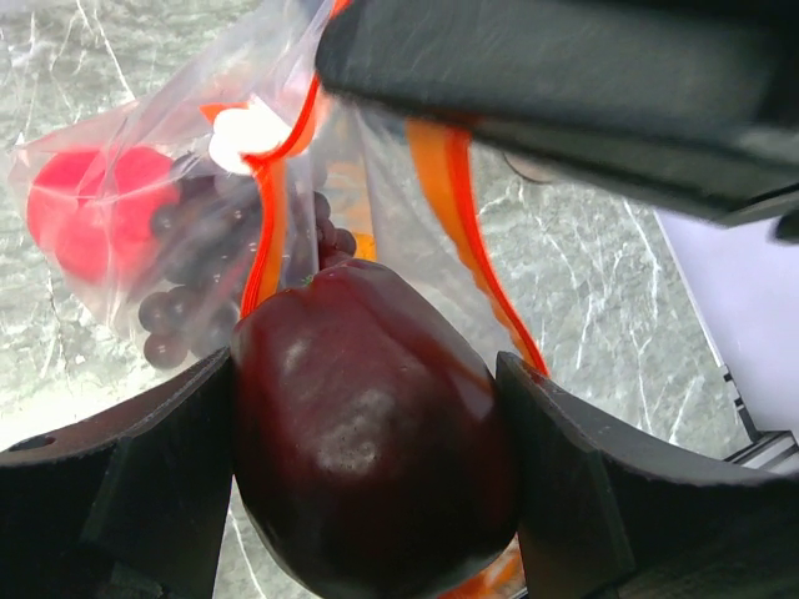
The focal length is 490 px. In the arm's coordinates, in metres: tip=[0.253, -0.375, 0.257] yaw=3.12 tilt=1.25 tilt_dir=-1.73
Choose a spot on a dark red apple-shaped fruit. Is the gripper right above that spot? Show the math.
Dark red apple-shaped fruit: at (376, 462)
Going straight down, the gripper lands at: (378, 360)
Error right in the image: about -0.015 m
Error up in the image: about -0.030 m
Image right, in the arm's axes = (cos(yaw), sin(yaw)) = (cos(3.12), sin(3.12)) = (-1.000, 0.022)
Image up, in the arm's axes = (-sin(yaw), cos(yaw)) = (-0.022, -1.000)
Move = error right * image right + error up * image up = -0.015 * (-1.000, 0.022) + (-0.030) * (-0.022, -1.000) = (0.016, 0.030) m
New position = tip + move = (0.253, -0.375) + (0.016, 0.030) = (0.269, -0.345) m
Length of the move = sqrt(0.016^2 + 0.030^2) = 0.034 m
Lined up (within 0.02 m)? 0.034 >= 0.02, so no
